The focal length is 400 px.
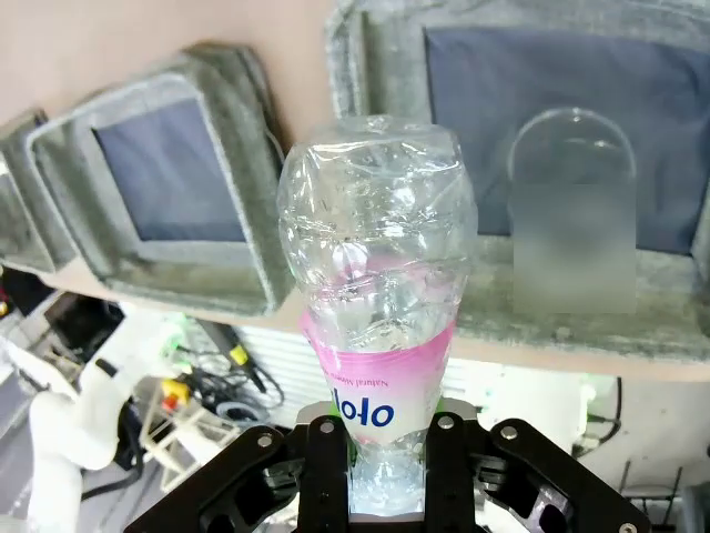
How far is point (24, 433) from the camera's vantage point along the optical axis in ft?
10.35

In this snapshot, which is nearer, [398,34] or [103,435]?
[398,34]

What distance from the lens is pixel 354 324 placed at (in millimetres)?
90

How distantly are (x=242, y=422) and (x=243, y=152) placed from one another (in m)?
0.89

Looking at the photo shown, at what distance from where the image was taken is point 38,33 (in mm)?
327

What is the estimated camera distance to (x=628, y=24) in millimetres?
171

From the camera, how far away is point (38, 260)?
0.54 m

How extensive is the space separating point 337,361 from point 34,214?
53.2 cm

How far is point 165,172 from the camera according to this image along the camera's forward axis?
0.39 meters

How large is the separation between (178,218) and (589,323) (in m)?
0.41

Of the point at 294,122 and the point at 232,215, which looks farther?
the point at 232,215

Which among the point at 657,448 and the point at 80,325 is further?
the point at 80,325

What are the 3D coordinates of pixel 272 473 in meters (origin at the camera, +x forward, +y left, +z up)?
(0.095, 0.020, -0.051)

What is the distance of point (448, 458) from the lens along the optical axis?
92 millimetres

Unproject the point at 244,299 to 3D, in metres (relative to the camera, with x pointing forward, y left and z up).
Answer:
(0.382, 0.102, -0.023)

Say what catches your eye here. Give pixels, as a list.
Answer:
- water bottle (377, 279)

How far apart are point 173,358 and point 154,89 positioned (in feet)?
2.18

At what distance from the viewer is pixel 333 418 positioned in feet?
0.35
